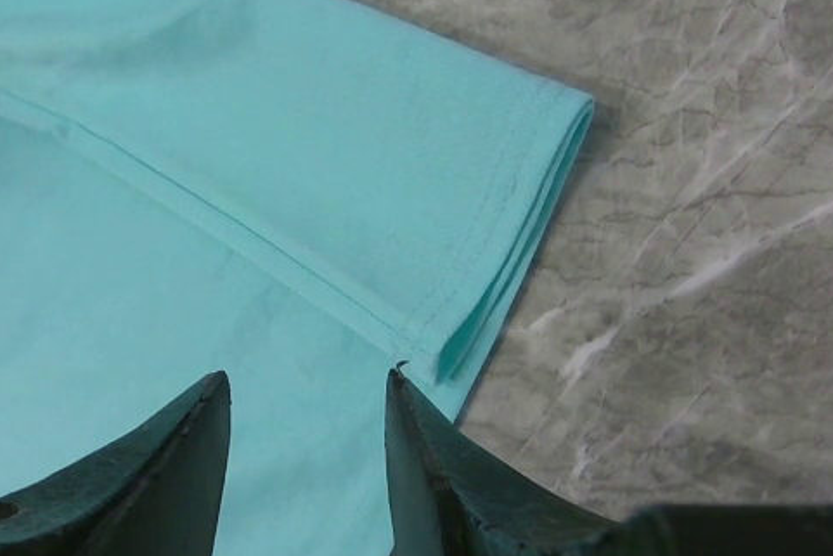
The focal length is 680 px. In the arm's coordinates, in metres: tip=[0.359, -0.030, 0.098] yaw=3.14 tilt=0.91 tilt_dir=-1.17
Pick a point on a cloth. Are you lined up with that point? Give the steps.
Cloth: at (85, 167)
Where the gripper would land, going straight down: (428, 349)
Offset right in the image ≈ -0.152 m
Offset up in the image ≈ 0.069 m
Image right, in the arm's axes = (cos(yaw), sin(yaw)) = (cos(3.14), sin(3.14)) = (-1.000, 0.002)
Image up, in the arm's axes = (-sin(yaw), cos(yaw)) = (-0.002, -1.000)
Move = offset right × image right + offset up × image up = -0.152 × (-1.000, 0.002) + 0.069 × (-0.002, -1.000) = (0.152, -0.069) m
Target = tip + move = (0.359, -0.030) + (0.152, -0.069) = (0.511, -0.099) m
Length of the move = √(0.152² + (-0.069)²) = 0.167 m
Lined up (within 0.02 m)? 0.167 ≥ 0.02, so no
